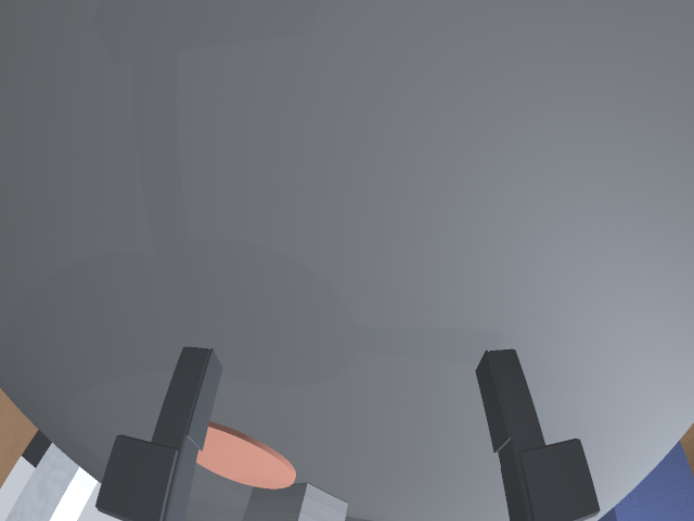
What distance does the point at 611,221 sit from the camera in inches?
3.31

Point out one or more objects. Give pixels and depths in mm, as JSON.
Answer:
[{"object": "coaster", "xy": [244, 459], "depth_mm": 199}]

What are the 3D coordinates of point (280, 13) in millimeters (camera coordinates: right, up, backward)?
(-17, 63, -71)

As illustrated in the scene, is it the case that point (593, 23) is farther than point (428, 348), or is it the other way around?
point (428, 348)

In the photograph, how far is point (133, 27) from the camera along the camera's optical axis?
74 mm

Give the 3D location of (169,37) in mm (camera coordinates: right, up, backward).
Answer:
(-52, 65, -76)

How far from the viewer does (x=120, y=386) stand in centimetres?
19.1

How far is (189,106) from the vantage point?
8.7 cm

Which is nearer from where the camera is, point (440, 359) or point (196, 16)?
point (196, 16)

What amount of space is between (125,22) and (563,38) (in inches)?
4.95

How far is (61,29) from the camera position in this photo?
74mm

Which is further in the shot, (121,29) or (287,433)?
(287,433)

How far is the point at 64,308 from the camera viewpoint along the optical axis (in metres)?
0.16

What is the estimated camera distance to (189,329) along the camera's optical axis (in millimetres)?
139

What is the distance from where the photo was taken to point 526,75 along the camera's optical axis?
0.228ft

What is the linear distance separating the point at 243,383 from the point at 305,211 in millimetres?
98

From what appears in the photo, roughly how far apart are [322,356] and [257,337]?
0.03 metres

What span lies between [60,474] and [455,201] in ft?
5.31
